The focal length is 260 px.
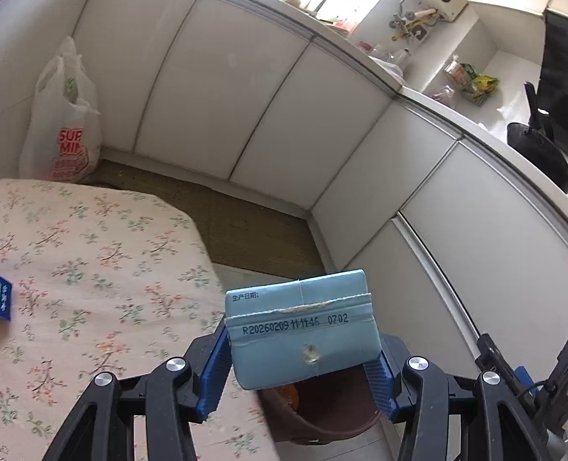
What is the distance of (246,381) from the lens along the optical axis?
0.078 meters

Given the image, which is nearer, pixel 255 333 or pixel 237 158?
pixel 255 333

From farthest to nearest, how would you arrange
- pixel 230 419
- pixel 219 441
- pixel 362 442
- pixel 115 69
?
pixel 115 69 > pixel 362 442 > pixel 230 419 > pixel 219 441

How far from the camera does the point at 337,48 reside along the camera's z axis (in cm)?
72.5

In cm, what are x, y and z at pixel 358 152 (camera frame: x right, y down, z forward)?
(30.0, -32.3, 100.2)

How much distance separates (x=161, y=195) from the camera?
2.882 feet

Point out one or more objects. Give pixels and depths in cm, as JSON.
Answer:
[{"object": "light blue drink carton", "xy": [300, 330], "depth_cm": 8.3}, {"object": "round brown trash bin", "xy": [324, 417], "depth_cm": 41.9}, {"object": "floral cloth", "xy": [91, 266], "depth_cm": 29.7}]

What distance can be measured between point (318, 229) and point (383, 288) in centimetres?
49.1

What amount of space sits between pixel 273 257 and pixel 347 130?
1.887ft

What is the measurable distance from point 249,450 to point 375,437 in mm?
554

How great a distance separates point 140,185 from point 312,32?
80.7 cm

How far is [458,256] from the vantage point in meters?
0.535

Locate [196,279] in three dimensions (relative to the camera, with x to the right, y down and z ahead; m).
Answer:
(-0.140, 0.075, 0.391)

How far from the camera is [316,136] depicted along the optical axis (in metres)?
0.953

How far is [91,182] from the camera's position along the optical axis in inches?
28.63

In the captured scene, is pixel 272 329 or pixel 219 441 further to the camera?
pixel 219 441

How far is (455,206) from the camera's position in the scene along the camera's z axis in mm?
577

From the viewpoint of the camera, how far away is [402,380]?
67mm
